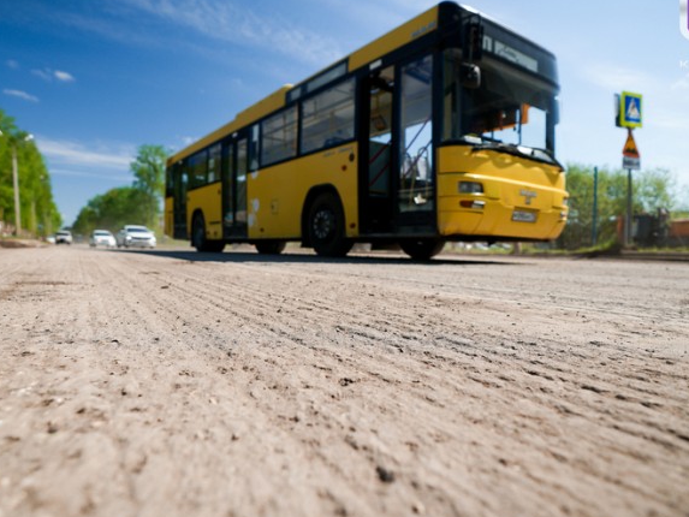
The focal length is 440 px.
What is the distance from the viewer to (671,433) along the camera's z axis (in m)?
0.70

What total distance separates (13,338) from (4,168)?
4100 cm

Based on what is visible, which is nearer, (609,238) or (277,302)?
(277,302)

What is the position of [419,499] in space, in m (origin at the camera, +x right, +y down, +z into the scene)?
(0.09, 0.29, 0.52)

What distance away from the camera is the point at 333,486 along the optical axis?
1.78 feet

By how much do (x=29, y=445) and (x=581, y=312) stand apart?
1.95 metres

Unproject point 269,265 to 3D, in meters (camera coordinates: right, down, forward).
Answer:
(-0.86, 0.08, 5.04)

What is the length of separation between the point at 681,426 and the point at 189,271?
12.5ft

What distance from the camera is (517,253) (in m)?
15.6

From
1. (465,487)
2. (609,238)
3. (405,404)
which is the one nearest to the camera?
(465,487)

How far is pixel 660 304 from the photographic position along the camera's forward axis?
86.0 inches

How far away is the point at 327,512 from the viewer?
1.59 ft

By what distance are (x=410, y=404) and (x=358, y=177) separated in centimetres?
634

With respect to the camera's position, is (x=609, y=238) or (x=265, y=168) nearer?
(x=265, y=168)

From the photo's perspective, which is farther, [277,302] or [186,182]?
[186,182]

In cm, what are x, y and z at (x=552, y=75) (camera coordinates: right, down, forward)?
(307, -271, 678)

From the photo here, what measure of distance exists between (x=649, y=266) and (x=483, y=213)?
2745 millimetres

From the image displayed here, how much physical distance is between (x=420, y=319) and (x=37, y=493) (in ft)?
4.47

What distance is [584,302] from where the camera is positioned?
2217 millimetres

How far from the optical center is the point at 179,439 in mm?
644

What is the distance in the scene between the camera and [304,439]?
667mm

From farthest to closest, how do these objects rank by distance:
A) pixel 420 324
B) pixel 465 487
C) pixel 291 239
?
pixel 291 239, pixel 420 324, pixel 465 487

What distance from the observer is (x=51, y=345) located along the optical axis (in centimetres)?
118
